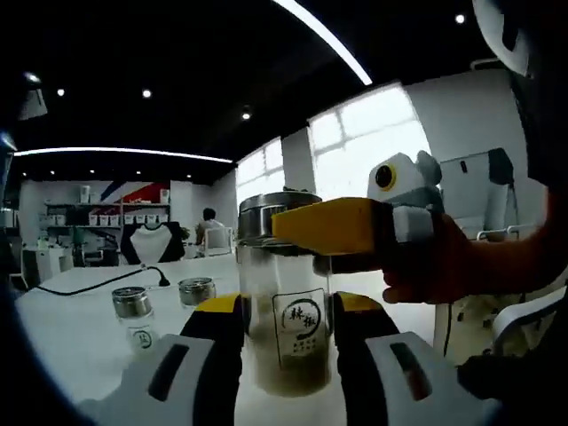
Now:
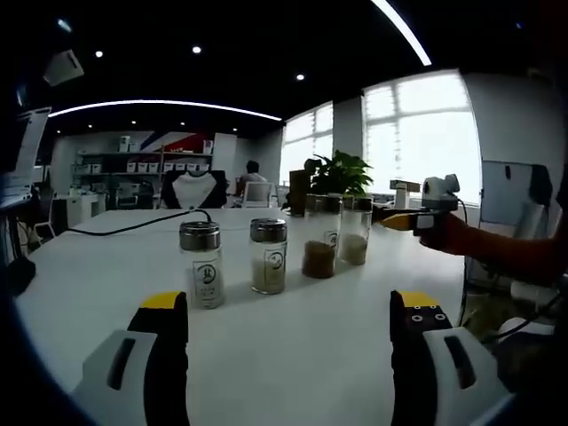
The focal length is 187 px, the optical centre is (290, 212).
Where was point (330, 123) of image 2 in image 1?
[280, 159]
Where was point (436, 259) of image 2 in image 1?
hidden
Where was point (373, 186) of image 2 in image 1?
hidden
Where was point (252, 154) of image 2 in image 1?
[208, 201]
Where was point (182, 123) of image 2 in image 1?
[138, 172]
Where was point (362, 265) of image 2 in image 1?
hidden
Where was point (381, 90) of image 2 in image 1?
[325, 117]
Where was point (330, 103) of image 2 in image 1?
[278, 138]
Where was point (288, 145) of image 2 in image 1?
[242, 186]
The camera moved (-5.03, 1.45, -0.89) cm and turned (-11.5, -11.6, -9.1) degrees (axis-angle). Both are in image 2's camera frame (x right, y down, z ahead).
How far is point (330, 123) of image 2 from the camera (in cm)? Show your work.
Match in image 1: (280, 159)
Lens distortion: too large to triangulate
Estimated depth ≈ 311.5 cm
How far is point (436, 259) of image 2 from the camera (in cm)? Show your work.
Match in image 1: hidden, so can't triangulate
Estimated depth ≈ 32.3 cm
